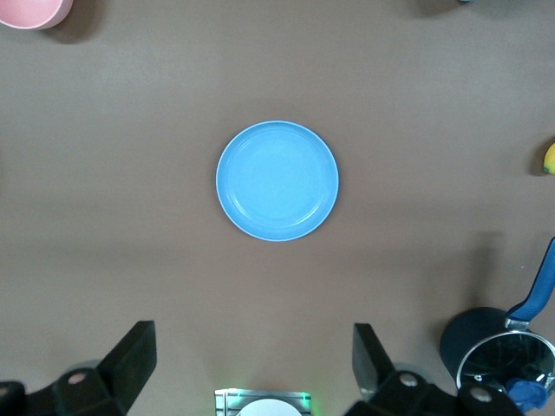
> between the point at (472, 24) and the point at (196, 370) which is further from camera
the point at (196, 370)
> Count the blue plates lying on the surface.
There is one blue plate.
> Does the gap between the lens and the blue plate seen at (277, 179) exceed 0.9 metres?
nope
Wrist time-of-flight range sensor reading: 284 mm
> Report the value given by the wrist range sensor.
The wrist range sensor reads 284 mm.
> Find the distance between the point at (453, 310) and the point at (31, 368).
0.847 metres
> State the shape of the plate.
Round, like a circle.
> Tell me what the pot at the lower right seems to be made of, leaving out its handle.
The pot seems to be made of metal.
